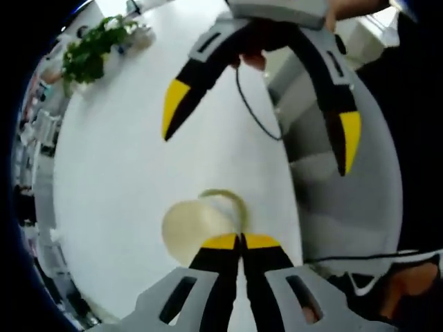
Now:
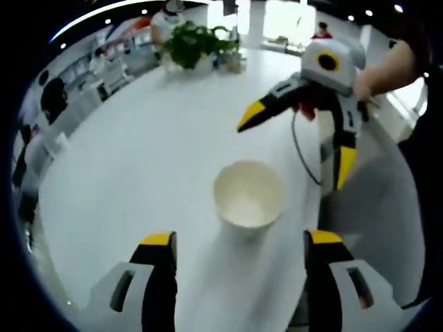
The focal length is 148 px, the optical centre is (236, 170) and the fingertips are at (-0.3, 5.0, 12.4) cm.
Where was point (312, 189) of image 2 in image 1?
[275, 150]
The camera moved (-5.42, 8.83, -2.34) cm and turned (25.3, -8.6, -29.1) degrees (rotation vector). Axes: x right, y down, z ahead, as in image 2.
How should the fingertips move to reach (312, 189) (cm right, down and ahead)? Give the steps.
In image 1: (275, 150)
Lens distortion: small
With the camera's turn undone = (275, 150) rotated by (-25.3, 8.6, 29.1) degrees = (291, 246)
Disparity in y = 246 - 189 = 57 px
Pixels from centre = 246 - 170 = 76 px
Depth = (focal length · move down - pixels from centre · move ahead) / disparity = (148 · 8.83 - 76 · (-2.34)) / 57 = (1306.84 - (-177.84)) / 57 = 1484.68 / 57 = 26.0 cm
Right of the camera ≈ 14.7 cm
Down from the camera ≈ 3.7 cm
Offset = (right, down, depth) - fingertips = (14.7, 3.7, 26.0) - (-0.3, 5.0, 12.4) = (15.0, -1.3, 13.6) cm
Between the fingers? no
